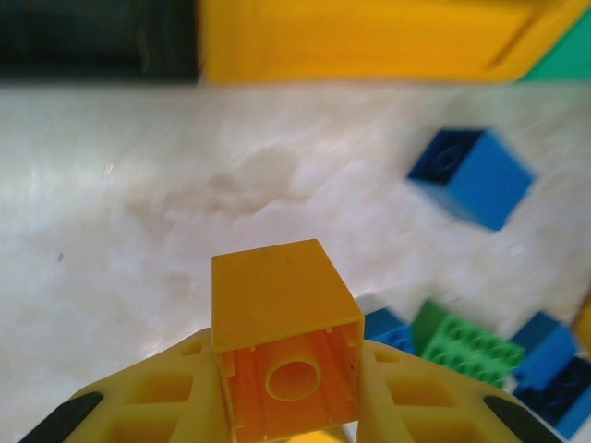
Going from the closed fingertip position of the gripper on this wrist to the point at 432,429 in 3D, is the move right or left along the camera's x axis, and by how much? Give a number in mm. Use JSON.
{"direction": "right", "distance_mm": 22}

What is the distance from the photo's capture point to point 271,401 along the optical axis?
8.7cm

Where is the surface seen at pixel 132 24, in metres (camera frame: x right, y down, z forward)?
(-0.040, -0.051, 0.091)

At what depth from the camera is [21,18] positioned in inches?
3.41

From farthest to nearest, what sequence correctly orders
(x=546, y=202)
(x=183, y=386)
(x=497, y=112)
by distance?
(x=546, y=202) → (x=497, y=112) → (x=183, y=386)

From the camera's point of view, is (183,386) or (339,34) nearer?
(183,386)

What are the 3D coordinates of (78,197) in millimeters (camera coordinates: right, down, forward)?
(-84, -11, 144)

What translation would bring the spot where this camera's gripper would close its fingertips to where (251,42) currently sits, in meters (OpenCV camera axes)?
(-0.011, -0.085, 0.007)

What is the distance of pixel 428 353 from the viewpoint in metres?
0.19

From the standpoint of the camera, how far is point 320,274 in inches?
3.60

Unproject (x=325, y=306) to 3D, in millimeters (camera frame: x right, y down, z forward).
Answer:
(8, 18, 79)

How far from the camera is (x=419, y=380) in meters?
0.07

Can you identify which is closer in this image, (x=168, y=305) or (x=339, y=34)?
(x=339, y=34)

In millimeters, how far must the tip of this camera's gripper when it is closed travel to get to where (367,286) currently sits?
105

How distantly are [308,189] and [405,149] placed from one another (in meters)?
0.05

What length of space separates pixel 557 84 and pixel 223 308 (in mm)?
216

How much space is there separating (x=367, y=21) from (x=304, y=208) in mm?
84

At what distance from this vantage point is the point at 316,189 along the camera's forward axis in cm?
17.0

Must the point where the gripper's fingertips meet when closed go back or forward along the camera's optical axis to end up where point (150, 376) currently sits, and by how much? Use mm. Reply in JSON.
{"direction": "back", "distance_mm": 23}

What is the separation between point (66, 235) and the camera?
5.73 inches

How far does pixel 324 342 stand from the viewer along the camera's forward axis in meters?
0.09

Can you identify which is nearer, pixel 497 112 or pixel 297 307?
pixel 297 307

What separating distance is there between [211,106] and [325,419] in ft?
0.40

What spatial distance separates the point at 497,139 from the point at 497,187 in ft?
0.07

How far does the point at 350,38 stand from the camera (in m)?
0.11

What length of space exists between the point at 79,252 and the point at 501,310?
0.23 meters

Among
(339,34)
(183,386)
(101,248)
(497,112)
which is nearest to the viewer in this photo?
(183,386)
